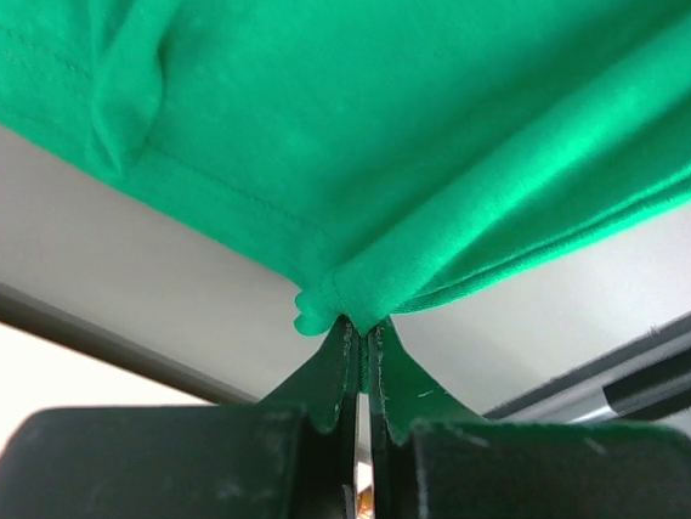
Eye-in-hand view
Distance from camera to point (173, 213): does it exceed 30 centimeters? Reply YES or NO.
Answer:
NO
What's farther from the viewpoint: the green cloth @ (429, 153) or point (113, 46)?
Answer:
The green cloth @ (429, 153)
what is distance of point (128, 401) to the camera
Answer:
24.6 centimeters
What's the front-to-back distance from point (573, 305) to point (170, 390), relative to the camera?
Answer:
4.5 centimeters
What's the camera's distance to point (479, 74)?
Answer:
13.6 centimeters
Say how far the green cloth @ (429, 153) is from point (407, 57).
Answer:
3.1 centimeters
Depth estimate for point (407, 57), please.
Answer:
13.4 centimeters
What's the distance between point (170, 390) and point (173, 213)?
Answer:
10.9 centimeters
